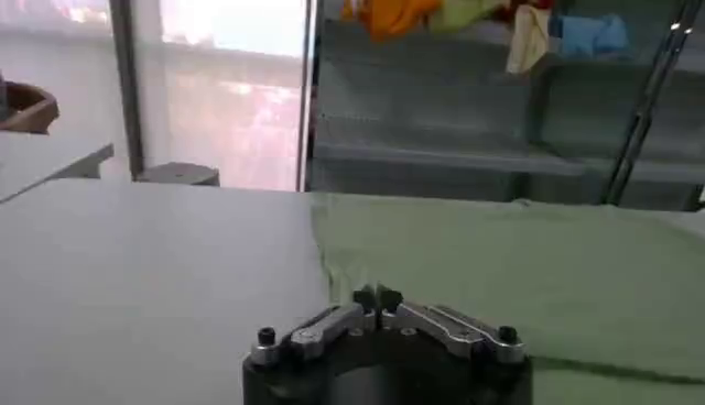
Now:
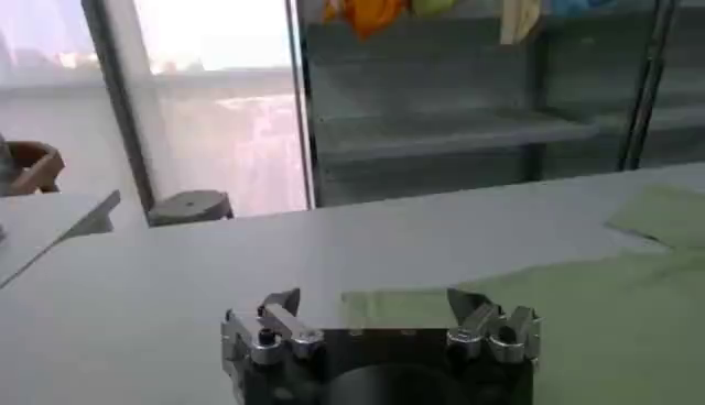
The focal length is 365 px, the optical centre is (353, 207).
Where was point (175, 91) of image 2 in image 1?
[184, 63]
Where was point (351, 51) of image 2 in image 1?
[363, 54]
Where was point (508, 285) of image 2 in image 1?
[474, 284]
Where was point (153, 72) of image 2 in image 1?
[164, 40]
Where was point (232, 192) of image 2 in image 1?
[223, 172]
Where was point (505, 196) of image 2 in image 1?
[486, 210]
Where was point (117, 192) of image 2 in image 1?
[111, 145]
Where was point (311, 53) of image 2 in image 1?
[324, 49]
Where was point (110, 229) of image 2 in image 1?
[100, 179]
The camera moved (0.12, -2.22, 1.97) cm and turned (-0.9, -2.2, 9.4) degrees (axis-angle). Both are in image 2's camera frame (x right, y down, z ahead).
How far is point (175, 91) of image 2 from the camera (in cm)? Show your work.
Same point in image 1: (184, 63)
Lens distortion: small
With the camera's turn undone = (184, 63) rotated by (0.9, 2.2, -9.4) degrees = (178, 87)
Shift in y = 87 - 91 = -4 px, too small to triangulate
Depth by eye ≈ 141.9 cm
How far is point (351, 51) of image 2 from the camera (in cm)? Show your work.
Same point in image 1: (363, 54)
Lens distortion: small
With the camera's turn undone = (363, 54) rotated by (0.9, 2.2, -9.4) degrees = (351, 46)
Shift in y = 46 - 51 = -5 px, too small to triangulate
Depth by eye ≈ 126.6 cm
